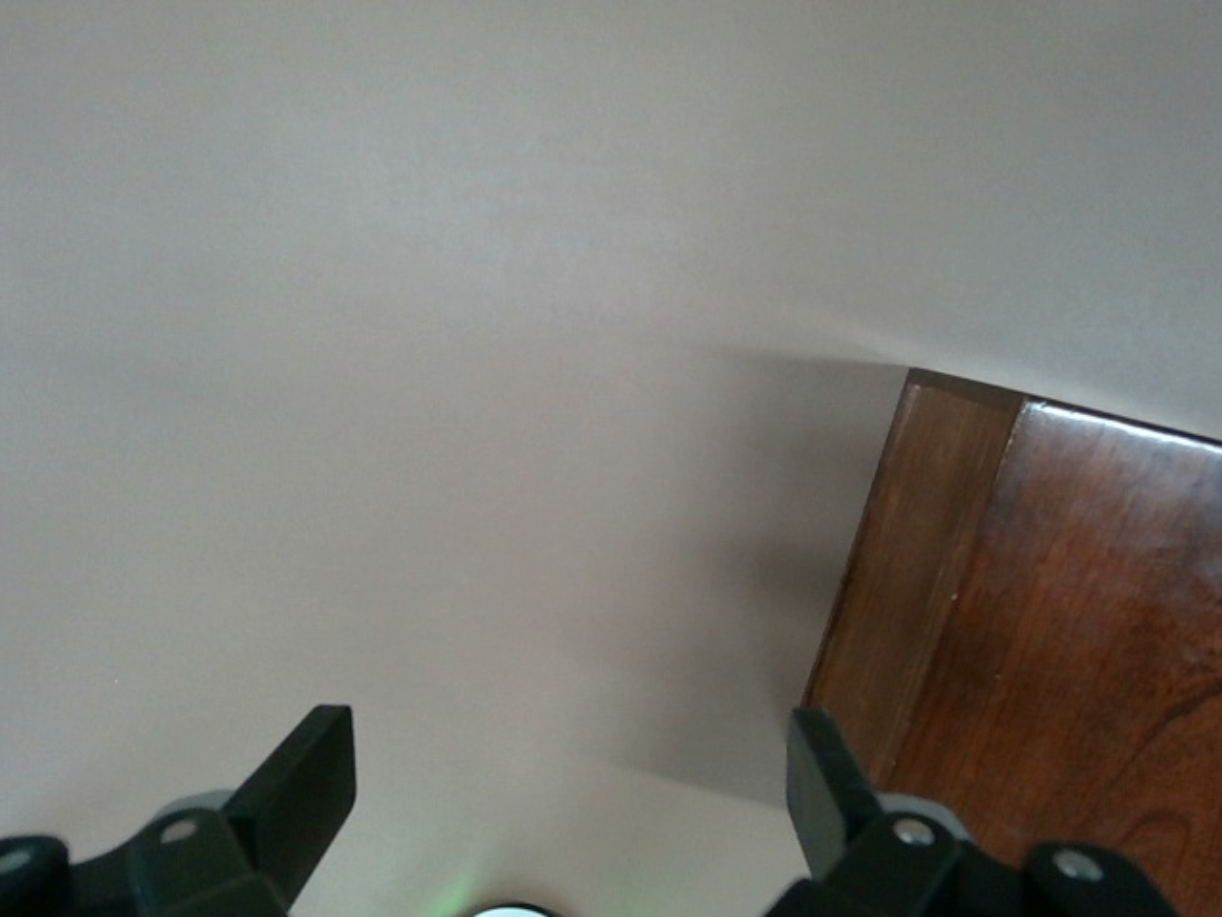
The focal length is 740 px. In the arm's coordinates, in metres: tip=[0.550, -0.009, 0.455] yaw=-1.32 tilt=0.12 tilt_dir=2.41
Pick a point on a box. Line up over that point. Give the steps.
Box: at (1051, 612)
Spot straight below the gripper: (662, 454)
Gap right in the image ≈ 0.218 m
Gap up in the image ≈ -0.057 m
Image right, in the arm's axes = (cos(yaw), sin(yaw)) = (cos(-1.32), sin(-1.32)) = (0.248, -0.969)
Image up, in the arm's axes = (-sin(yaw), cos(yaw)) = (0.969, 0.248)
Move = gap right × image right + gap up × image up = 0.218 × (0.248, -0.969) + (-0.057) × (0.969, 0.248) = (-0.001, -0.225) m
Target = tip + move = (0.550, -0.009) + (-0.001, -0.225) = (0.549, -0.234) m
Length of the move = √((-0.001)² + (-0.225)²) = 0.225 m
Already lined up (within 0.02 m)? 0.225 ≥ 0.02, so no
